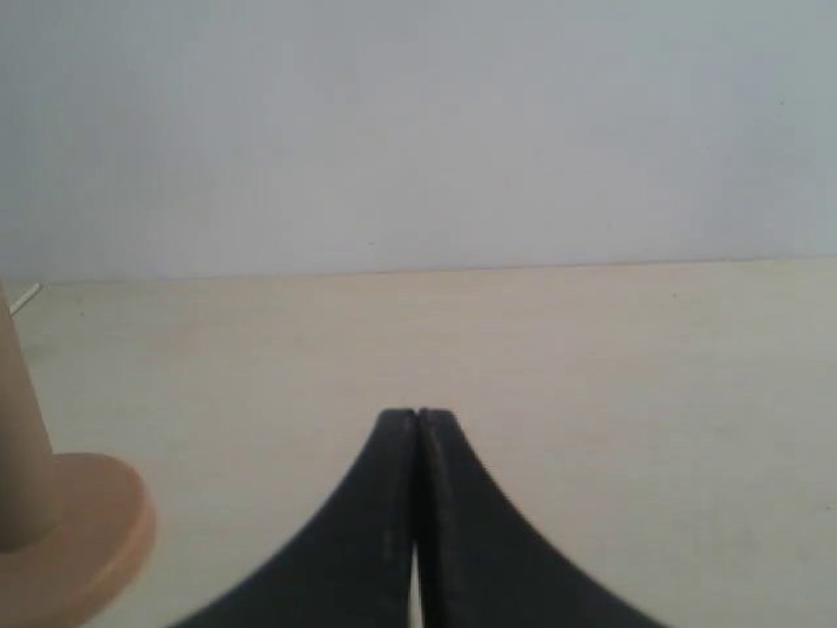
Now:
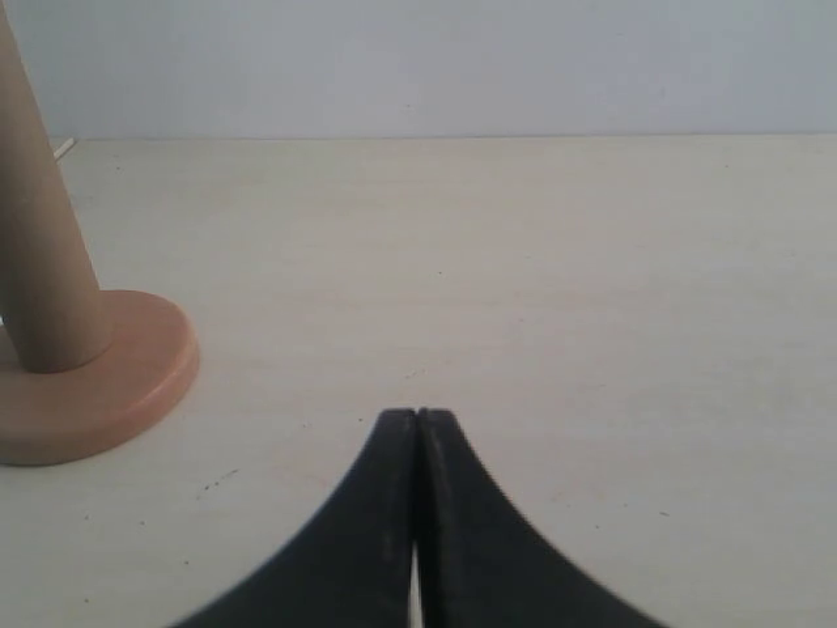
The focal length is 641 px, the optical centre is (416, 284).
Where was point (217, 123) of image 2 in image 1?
[180, 265]
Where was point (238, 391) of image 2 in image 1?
[197, 558]
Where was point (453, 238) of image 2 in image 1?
[413, 374]
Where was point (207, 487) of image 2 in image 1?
out of view
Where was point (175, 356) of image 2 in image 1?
[131, 524]
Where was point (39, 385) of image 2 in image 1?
out of view
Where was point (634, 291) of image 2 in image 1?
[591, 422]
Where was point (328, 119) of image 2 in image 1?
[290, 257]
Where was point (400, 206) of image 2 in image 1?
[361, 341]
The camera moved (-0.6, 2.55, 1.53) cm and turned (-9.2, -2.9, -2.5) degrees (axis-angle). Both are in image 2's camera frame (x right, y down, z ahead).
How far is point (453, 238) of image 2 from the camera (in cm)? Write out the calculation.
Match in image 1: (413, 374)
Lens distortion: small
Corrected for the turn = (413, 374) rotated by (9.2, 2.9, 2.5) degrees = (444, 271)
Disparity in y = 271 - 238 = 33 px
Pixels from centre = 271 - 284 = -13 px
Depth = (focal length * move down - pixels from centre * move ahead) / disparity = (641 * 2.55 - (-13) * 1.53) / 33 = (1634.55 - (-19.89)) / 33 = 1654.44 / 33 = 50.1 cm
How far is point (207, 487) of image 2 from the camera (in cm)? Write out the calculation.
Match in image 1: out of view, so can't triangulate
Depth by eye ~ 32.2 cm
